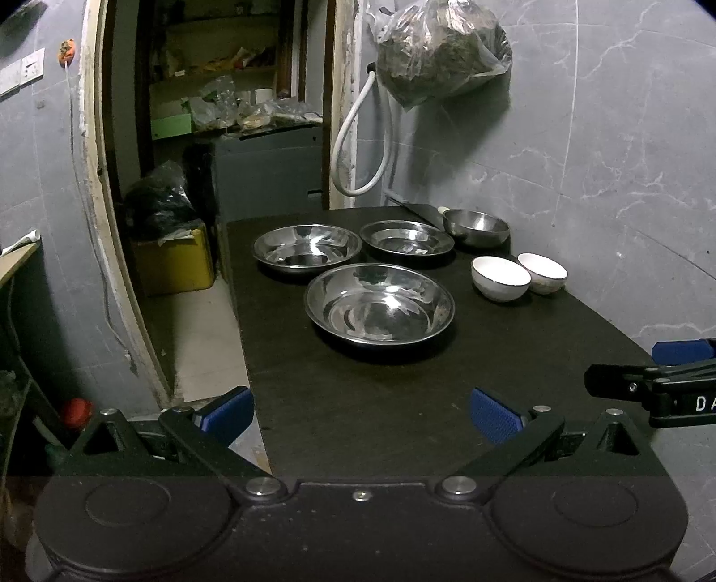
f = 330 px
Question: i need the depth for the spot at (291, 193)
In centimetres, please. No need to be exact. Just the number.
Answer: 128

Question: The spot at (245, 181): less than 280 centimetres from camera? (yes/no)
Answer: yes

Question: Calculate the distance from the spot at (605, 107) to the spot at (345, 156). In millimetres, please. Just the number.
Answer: 747

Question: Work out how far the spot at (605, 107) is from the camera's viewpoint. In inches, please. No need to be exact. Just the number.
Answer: 13

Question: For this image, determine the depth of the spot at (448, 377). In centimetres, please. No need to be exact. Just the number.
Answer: 32

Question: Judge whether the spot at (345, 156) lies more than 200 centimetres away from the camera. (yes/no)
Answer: no

